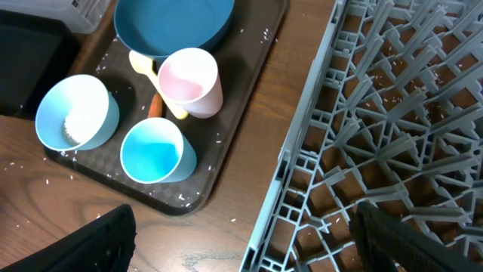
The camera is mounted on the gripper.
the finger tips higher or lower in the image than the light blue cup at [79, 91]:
lower
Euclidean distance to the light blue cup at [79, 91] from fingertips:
40.4 centimetres
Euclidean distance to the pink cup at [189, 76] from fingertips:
28.1 centimetres
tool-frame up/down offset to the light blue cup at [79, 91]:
down: 2.8 centimetres
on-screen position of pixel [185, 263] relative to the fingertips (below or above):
below
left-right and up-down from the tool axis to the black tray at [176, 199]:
left: 8.8 centimetres, down: 15.3 centimetres
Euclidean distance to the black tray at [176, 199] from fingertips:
26.8 centimetres
